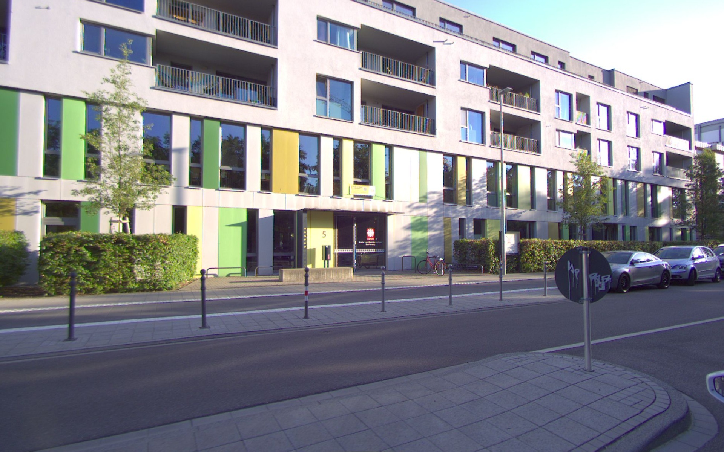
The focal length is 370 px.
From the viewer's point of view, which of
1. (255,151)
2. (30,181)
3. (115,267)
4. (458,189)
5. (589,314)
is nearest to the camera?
(589,314)

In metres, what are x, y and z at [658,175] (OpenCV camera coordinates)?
(27.42, -4.80, 34.62)

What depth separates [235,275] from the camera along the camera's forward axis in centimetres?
1552

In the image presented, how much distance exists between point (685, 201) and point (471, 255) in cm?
2657

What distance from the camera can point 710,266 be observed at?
52.9ft

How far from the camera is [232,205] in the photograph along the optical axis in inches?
651

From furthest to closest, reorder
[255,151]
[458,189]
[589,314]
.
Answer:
[458,189] > [255,151] > [589,314]

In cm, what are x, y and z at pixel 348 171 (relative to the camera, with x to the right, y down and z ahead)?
(-85, -288, 1929)

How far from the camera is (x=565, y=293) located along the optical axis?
4.08 metres

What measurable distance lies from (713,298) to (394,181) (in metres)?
13.8

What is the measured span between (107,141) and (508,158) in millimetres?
22312

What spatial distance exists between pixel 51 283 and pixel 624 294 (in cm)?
1655

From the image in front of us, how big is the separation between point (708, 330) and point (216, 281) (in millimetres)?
13207

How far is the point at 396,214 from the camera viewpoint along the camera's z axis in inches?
813

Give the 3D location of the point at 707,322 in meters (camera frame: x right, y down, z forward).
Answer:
(6.29, 1.66, 6.81)

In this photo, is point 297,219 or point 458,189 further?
point 458,189

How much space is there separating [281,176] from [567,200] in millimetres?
18661

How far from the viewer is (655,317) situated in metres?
7.50

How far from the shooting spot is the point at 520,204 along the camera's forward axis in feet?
83.8

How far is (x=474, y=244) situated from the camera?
774 inches

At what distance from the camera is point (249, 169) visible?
16.9 metres

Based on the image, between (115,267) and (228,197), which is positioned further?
(228,197)

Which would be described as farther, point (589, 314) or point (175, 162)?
point (175, 162)
